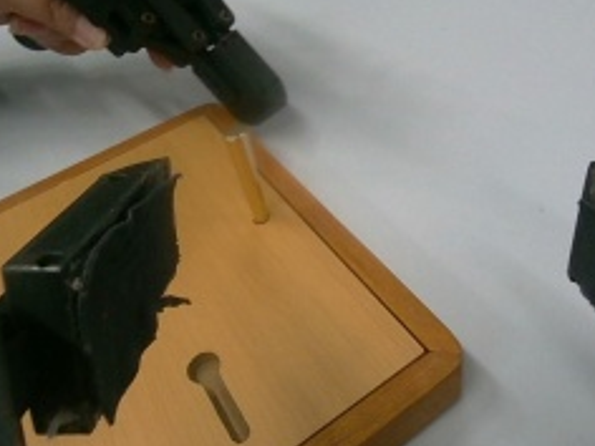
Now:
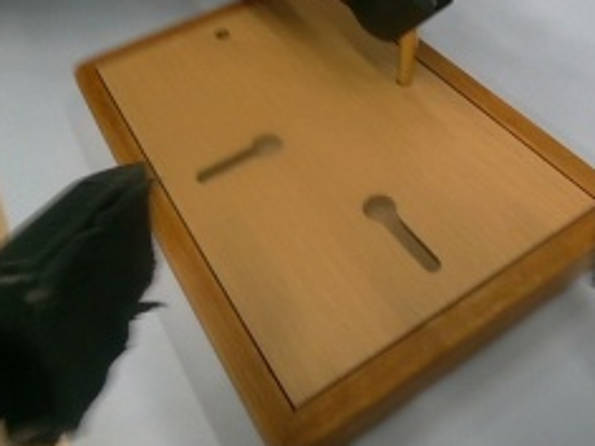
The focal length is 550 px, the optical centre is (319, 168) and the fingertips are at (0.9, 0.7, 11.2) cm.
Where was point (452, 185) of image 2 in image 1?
[281, 335]
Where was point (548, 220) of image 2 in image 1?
[369, 374]
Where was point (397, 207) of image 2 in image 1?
[221, 367]
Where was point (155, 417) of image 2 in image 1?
out of view
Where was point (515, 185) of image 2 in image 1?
[344, 332]
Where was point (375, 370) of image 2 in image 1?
out of view
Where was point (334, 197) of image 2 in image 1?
[164, 360]
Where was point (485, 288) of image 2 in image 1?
out of view
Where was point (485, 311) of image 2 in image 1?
out of view
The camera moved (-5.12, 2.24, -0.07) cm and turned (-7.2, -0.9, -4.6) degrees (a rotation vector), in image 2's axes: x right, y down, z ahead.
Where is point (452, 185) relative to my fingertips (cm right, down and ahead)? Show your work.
In image 1: (281, 335)
Lens distortion: small
With the camera's turn undone = (281, 335) rotated by (7.2, 0.9, 4.6) degrees = (281, 259)
Shift in x = 281 − 452 = -171 px
Pixels from centre = 281 − 319 = -38 px
Depth = (focal length × move right − pixels from centre × move ahead) / shift = (550 × (-5.12) − (-38) × (-0.07)) / (-171) = (-2816 − 2.66) / (-171) = -2818.66 / (-171) = 16.5 cm
Right of the camera = (x − centre x) × depth / focal length = (452 − 319) × 16.5 / 550 = 4.0 cm
Down from the camera = (y − centre y) × depth / focal length = (185 − 168) × 16.5 / 550 = 0.5 cm
From the fingertips = (right, down, depth) − fingertips = (4.0, 0.5, 16.5) − (0.9, 0.7, 11.2) = (3.1, -0.2, 5.3) cm
Between the fingers? no
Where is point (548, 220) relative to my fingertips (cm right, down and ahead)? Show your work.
In image 1: (369, 374)
Lens distortion: small
With the camera's turn undone = (369, 374) rotated by (7.2, 0.9, 4.6) degrees = (362, 302)
Shift in x = 362 − 548 = -186 px
Pixels from centre = 362 − 319 = 43 px
Depth = (focal length × move right − pixels from centre × move ahead) / shift = (550 × (-5.12) − 43 × (-0.07)) / (-186) = (-2816 − (-3.01)) / (-186) = -2812.99 / (-186) = 15.1 cm
Right of the camera = (x − centre x) × depth / focal length = (548 − 319) × 15.1 / 550 = 6.3 cm
Down from the camera = (y − centre y) × depth / focal length = (220 − 168) × 15.1 / 550 = 1.4 cm
From the fingertips = (right, down, depth) − fingertips = (6.3, 1.4, 15.1) − (0.9, 0.7, 11.2) = (5.4, 0.7, 3.9) cm
Between the fingers? no
